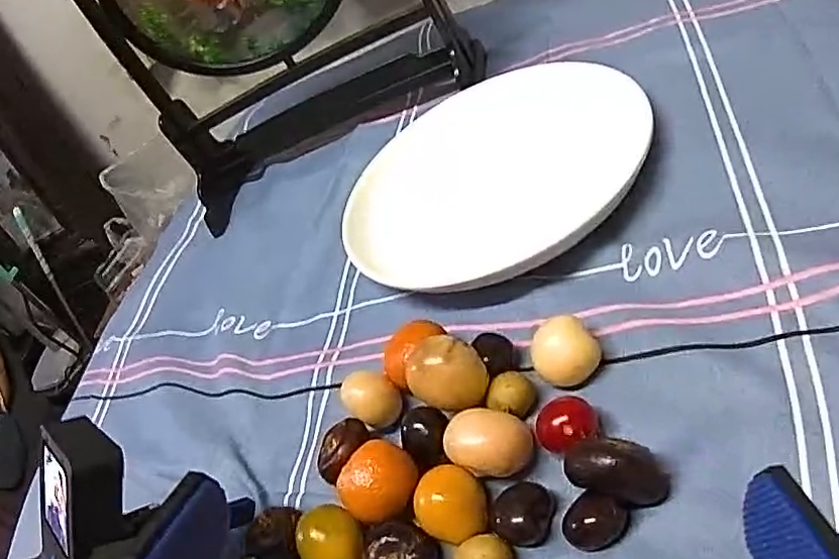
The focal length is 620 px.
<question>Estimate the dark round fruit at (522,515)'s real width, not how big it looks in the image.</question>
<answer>0.030 m</answer>
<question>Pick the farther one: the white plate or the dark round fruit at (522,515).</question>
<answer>the white plate</answer>
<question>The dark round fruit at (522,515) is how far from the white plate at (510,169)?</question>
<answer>0.296 m</answer>
